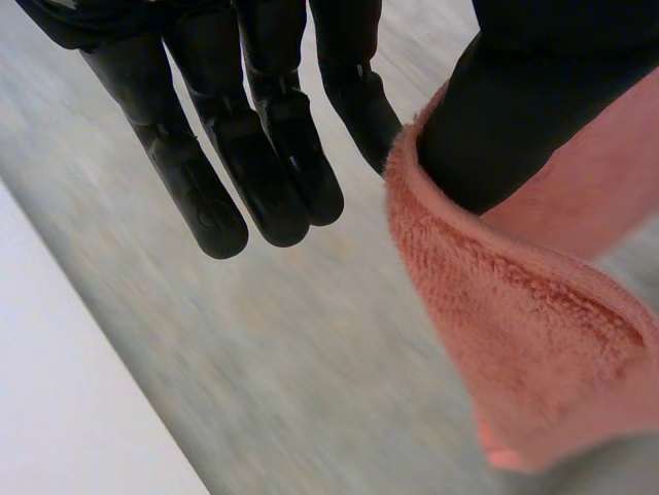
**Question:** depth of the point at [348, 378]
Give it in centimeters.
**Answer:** I'd say 51.2 cm.

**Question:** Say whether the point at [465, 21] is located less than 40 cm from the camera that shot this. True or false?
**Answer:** False

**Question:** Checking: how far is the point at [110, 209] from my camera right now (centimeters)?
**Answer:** About 58.5 cm.

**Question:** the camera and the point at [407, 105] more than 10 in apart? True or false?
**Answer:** True

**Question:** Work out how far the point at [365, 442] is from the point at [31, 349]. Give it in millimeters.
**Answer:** I get 457 mm.

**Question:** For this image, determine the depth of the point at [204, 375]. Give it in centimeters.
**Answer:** Roughly 52.8 cm from the viewpoint.

